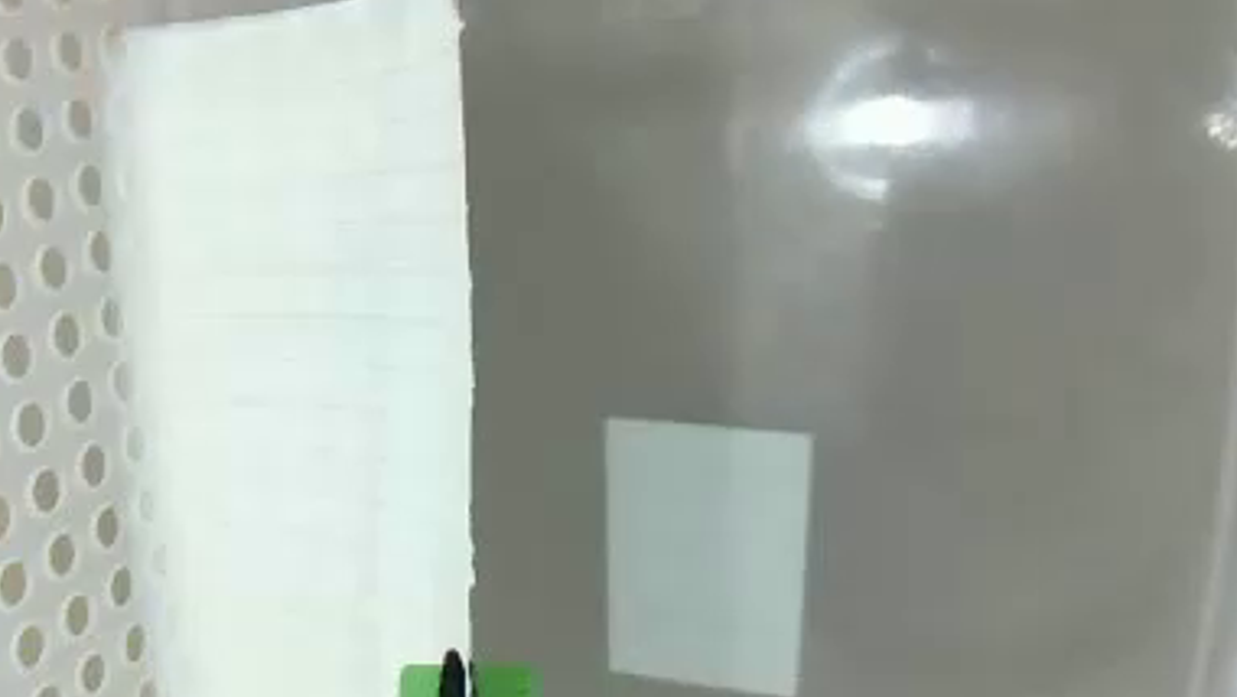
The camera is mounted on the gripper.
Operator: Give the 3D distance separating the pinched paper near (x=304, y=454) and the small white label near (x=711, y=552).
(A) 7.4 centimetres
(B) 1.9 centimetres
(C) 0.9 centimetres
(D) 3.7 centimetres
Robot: (A) 7.4 centimetres
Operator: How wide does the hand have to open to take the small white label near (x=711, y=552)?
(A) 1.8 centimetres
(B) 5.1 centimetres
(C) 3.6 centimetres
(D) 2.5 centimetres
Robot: (C) 3.6 centimetres
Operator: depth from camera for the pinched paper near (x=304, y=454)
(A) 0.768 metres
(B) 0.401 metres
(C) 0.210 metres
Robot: (C) 0.210 metres
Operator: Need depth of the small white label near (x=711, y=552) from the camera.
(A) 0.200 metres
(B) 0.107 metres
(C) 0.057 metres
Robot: (A) 0.200 metres
